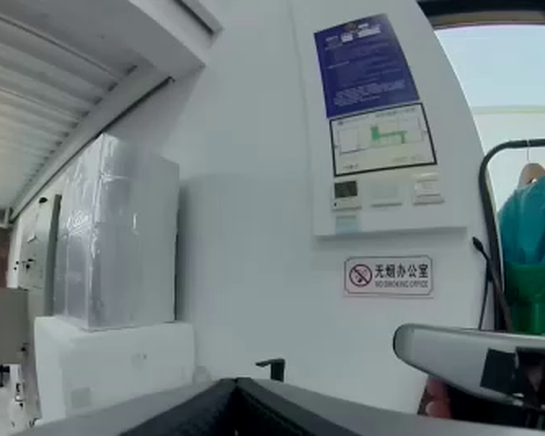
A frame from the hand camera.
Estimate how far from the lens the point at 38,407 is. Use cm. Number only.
66.9
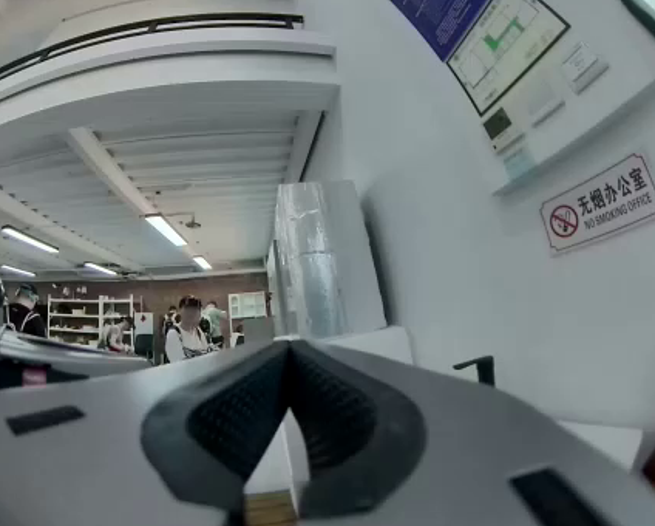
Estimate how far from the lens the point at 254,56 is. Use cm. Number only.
104.3
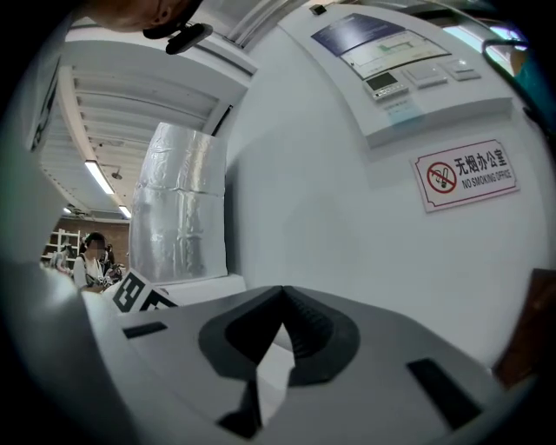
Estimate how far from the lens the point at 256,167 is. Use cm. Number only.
55.5
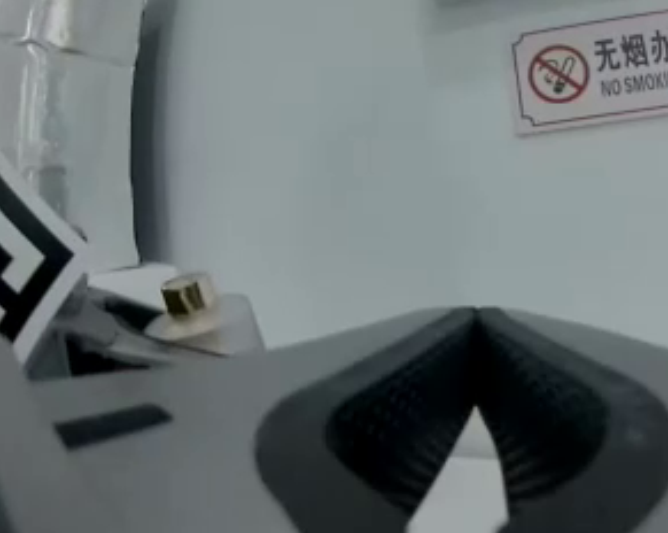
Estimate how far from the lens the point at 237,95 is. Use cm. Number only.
53.7
